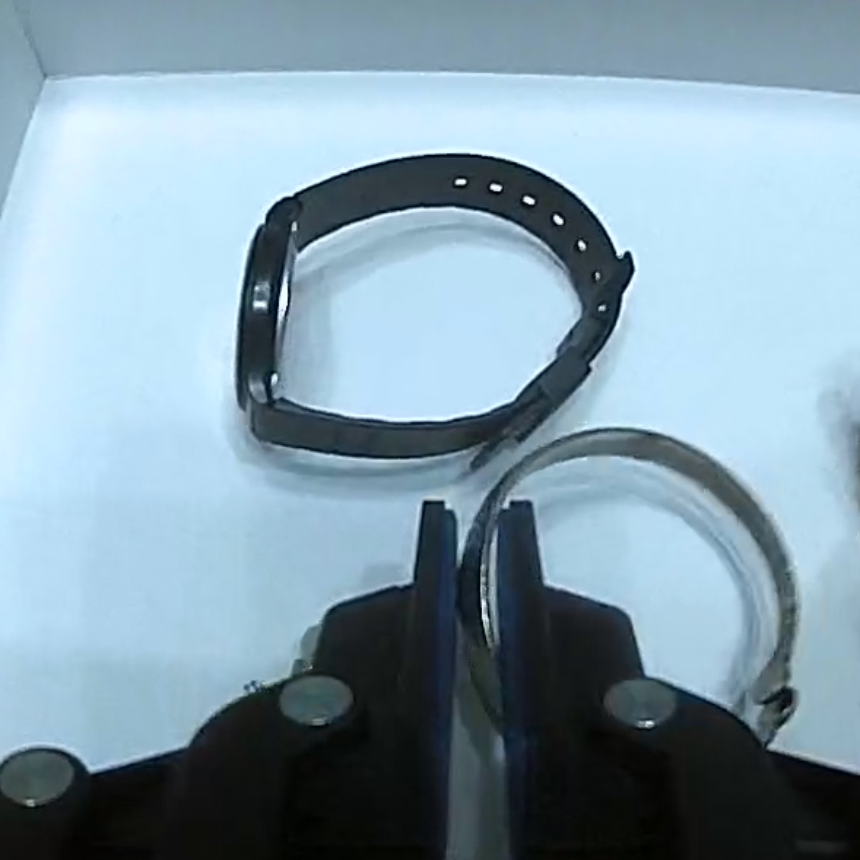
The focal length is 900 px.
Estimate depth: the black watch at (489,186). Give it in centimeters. Roughly 17.1 centimeters.
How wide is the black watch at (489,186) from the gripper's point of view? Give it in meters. Roughly 0.066 meters.
